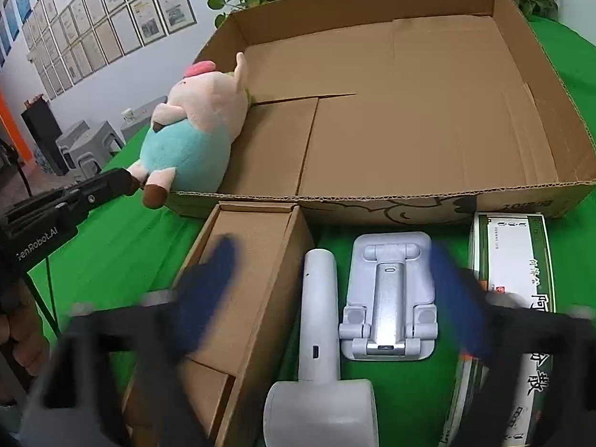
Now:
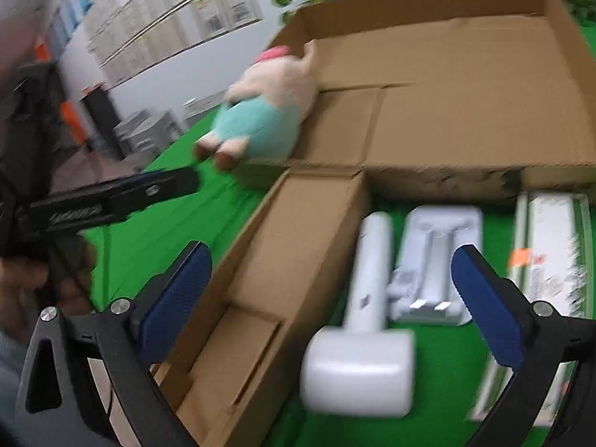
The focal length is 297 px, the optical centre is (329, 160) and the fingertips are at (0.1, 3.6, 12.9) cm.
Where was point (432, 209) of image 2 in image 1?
[379, 237]
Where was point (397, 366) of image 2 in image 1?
[358, 416]
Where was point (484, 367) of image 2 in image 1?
[451, 400]
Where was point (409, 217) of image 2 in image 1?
[355, 246]
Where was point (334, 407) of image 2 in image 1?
out of view
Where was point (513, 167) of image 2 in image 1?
[467, 193]
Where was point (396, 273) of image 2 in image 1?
[347, 310]
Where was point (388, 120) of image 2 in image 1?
[326, 135]
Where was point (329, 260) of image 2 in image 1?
[274, 303]
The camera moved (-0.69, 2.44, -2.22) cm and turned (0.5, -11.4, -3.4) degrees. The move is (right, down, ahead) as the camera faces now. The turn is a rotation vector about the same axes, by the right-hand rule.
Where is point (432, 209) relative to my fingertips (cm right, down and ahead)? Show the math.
Same point in image 1: (379, 237)
Lens distortion: small
With the camera's turn undone = (379, 237) rotated by (-0.5, 11.4, 3.4) degrees = (438, 249)
Shift in y = 249 - 209 = 40 px
Pixels from centre = 249 - 160 = 89 px
Depth = (focal length · move down - pixels from centre · move ahead) / shift = (297 · 2.44 - 89 · (-2.22)) / 40 = (724.68 - (-197.58)) / 40 = 922.26 / 40 = 23.1 cm
Right of the camera ≈ 8.4 cm
Down from the camera ≈ 4.0 cm
Offset = (right, down, depth) - fingertips = (8.4, 4.0, 23.1) - (0.1, 3.6, 12.9) = (8.3, 0.4, 10.2) cm
Between the fingers? no
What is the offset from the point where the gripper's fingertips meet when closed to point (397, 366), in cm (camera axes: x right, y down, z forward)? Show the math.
Same point in image 1: (358, 416)
Lens distortion: too large to triangulate
Depth by eye ≈ 11.9 cm
Right of the camera ≈ 3.4 cm
Down from the camera ≈ 10.3 cm
Offset = (right, down, depth) - fingertips = (3.4, 10.3, 11.9) - (0.1, 3.6, 12.9) = (3.3, 6.7, -1.0) cm
Between the fingers? no
